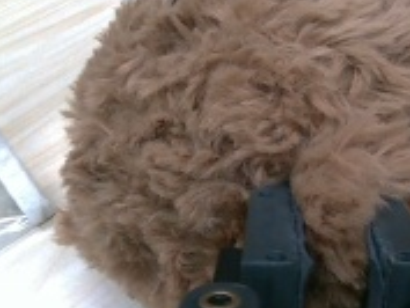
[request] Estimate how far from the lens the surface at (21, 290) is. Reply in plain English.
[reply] The surface at (21, 290) appears at a camera distance of 20.7 centimetres.
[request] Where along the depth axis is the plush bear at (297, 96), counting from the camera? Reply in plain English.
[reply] The distance between the lens and the plush bear at (297, 96) is 9.6 centimetres.
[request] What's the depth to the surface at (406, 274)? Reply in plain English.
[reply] Relative to the camera, the surface at (406, 274) sits at a depth of 7.3 centimetres.
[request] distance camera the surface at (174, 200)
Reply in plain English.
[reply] Relative to the camera, the surface at (174, 200) sits at a depth of 10.8 centimetres.
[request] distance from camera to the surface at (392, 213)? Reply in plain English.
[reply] The distance between the lens and the surface at (392, 213) is 8.8 centimetres.
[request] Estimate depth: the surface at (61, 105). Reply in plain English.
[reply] The camera sees the surface at (61, 105) at a depth of 25.8 centimetres.
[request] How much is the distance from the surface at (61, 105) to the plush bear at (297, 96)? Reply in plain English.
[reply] The distance from the surface at (61, 105) to the plush bear at (297, 96) is 18.3 centimetres.
